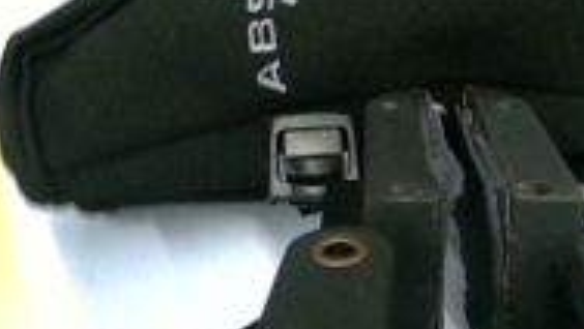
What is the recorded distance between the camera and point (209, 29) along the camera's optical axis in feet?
0.333

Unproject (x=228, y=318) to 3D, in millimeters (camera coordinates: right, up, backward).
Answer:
(-8, -21, -98)

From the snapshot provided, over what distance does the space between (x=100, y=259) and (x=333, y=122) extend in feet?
0.139

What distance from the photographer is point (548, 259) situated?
0.072 m

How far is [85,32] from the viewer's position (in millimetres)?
111

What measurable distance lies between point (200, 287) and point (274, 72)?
1.29 inches

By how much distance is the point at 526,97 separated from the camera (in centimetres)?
9.5

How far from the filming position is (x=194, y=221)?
10.8 centimetres

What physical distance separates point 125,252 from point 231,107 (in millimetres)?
28

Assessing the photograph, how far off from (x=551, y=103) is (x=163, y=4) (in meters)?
0.061

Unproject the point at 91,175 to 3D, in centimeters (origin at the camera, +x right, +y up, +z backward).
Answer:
(-3.0, -0.1, -10.9)

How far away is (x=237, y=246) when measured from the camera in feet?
0.338

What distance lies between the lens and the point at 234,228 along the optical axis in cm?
10.5

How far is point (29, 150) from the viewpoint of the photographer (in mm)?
108

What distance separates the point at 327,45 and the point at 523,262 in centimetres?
4.3

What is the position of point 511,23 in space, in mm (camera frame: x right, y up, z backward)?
(31, 20, -92)

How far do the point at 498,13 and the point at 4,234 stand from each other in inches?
4.02

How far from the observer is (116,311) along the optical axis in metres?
0.105
